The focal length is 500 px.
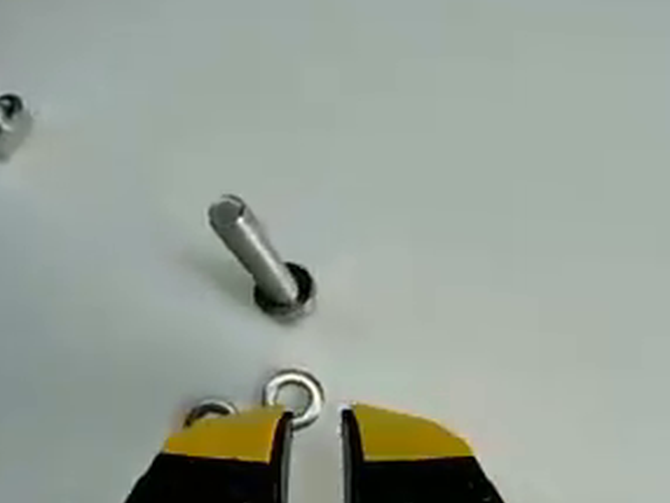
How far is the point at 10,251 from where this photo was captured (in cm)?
19.2

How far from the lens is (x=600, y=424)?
5.03 inches

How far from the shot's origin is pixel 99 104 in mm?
224

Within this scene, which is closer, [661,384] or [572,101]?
[661,384]

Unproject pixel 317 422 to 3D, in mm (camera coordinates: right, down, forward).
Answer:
(-5, 52, 144)

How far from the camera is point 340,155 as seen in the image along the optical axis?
0.18m

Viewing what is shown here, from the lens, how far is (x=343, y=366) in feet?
0.49

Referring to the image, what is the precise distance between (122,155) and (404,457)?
0.587 feet

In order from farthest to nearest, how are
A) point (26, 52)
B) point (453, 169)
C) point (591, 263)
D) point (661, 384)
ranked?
1. point (26, 52)
2. point (453, 169)
3. point (591, 263)
4. point (661, 384)

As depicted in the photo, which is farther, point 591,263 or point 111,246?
point 111,246

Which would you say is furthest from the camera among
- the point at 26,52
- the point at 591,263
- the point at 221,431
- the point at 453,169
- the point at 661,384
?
the point at 26,52

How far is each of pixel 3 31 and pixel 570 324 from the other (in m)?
0.41

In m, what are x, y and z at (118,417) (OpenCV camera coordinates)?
(-0.073, 0.059, 0.152)

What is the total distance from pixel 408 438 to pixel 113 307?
12.5cm

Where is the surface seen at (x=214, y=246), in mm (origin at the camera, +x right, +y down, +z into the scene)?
(-43, -1, 176)

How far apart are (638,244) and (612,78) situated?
3.08 inches

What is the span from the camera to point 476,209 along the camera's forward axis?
16.5 centimetres

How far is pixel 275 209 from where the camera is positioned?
0.586 feet

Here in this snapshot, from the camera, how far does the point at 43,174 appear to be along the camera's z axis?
0.21 metres

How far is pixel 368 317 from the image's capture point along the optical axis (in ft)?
0.51

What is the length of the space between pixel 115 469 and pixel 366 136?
0.499ft

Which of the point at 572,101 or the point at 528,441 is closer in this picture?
the point at 528,441

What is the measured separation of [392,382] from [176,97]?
0.521 ft
